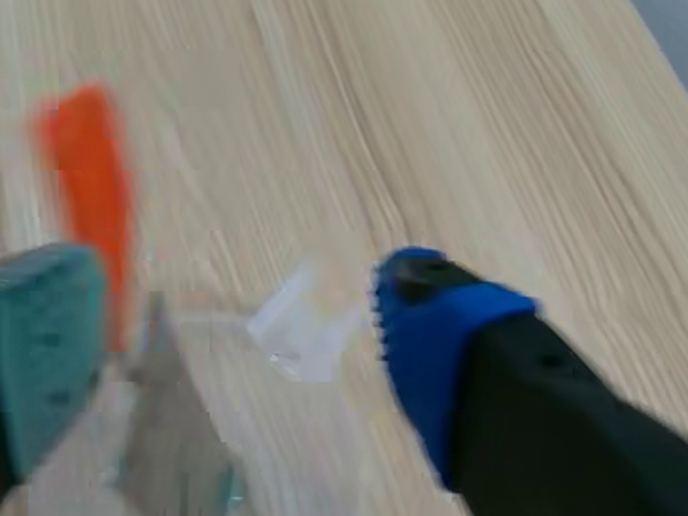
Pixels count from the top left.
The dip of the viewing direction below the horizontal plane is 59°.
